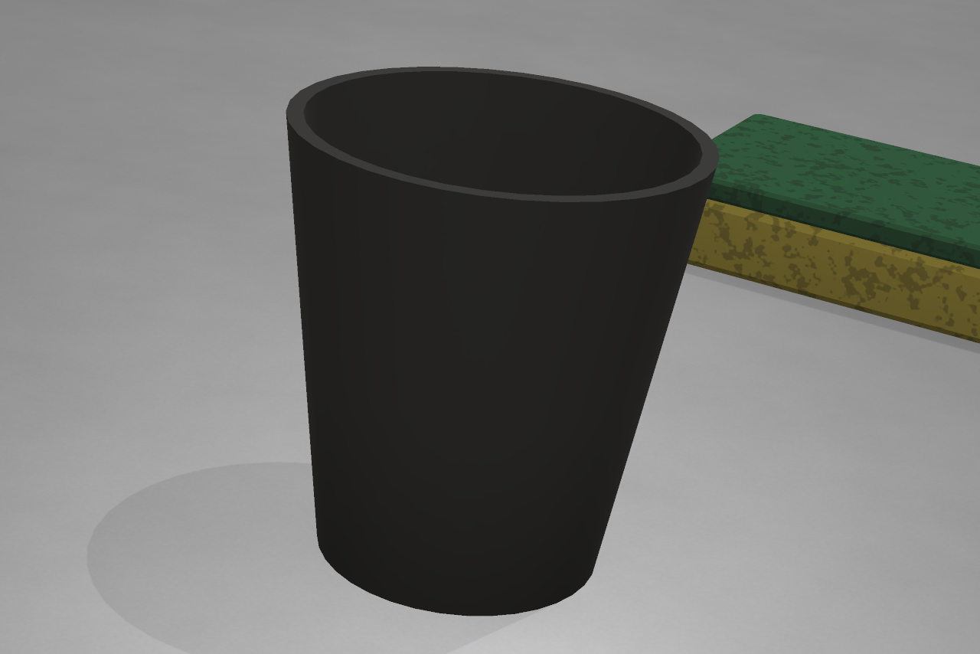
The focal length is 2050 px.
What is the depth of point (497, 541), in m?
0.358
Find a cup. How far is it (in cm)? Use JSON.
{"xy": [481, 320], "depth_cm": 33.5}
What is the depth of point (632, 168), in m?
0.384
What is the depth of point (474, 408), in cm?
34.4
